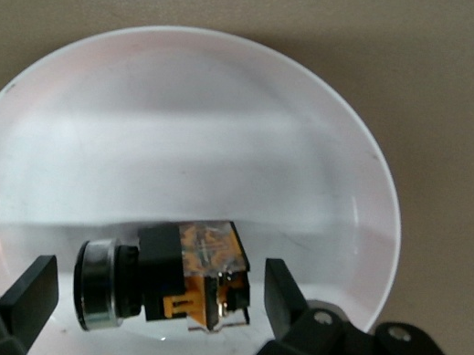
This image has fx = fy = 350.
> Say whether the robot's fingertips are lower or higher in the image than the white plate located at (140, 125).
lower
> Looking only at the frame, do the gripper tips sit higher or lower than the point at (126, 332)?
higher
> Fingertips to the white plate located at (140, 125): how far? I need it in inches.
2.7
